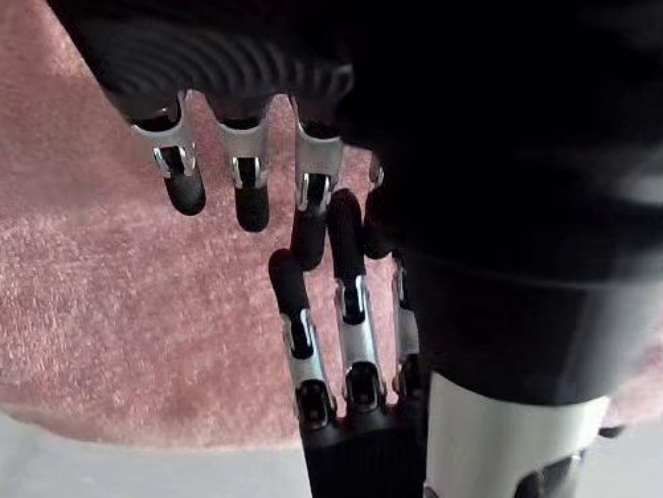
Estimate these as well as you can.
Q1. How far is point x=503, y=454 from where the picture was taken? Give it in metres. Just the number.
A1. 0.073

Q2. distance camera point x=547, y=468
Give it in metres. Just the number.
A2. 0.071

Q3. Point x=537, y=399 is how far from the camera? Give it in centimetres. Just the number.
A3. 6.4

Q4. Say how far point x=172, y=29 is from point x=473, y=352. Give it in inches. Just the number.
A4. 3.2

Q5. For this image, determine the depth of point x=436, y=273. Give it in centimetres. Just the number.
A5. 6.5

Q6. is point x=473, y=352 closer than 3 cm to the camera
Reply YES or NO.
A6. NO

